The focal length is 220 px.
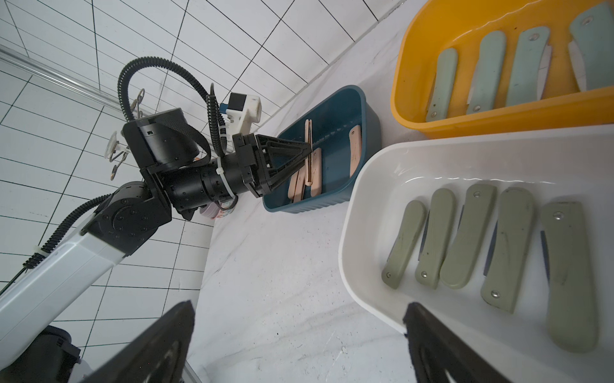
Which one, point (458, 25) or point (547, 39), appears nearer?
point (547, 39)

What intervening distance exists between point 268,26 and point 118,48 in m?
0.414

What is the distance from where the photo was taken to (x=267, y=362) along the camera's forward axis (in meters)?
0.390

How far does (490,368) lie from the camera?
60mm

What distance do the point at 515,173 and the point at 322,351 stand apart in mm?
304

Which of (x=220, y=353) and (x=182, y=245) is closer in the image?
(x=220, y=353)

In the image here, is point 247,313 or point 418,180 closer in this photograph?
point 418,180

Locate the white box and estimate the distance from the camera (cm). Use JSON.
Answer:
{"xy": [431, 159], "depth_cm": 22.7}

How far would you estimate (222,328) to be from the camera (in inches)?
21.79

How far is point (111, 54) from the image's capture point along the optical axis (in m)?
0.575

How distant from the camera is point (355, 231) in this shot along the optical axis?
0.261 metres

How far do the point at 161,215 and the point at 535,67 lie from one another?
1.396 feet

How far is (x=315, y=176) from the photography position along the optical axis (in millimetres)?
413

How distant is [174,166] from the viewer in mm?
256

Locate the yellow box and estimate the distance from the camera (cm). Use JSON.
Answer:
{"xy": [498, 113], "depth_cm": 17.1}

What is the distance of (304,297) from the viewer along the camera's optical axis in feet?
1.191

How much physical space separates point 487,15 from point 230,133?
1.105 ft

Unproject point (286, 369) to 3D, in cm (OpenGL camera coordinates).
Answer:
(-1.9, -27.2, -35.0)

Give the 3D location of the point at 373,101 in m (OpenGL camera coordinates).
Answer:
(0.130, 0.145, -0.367)
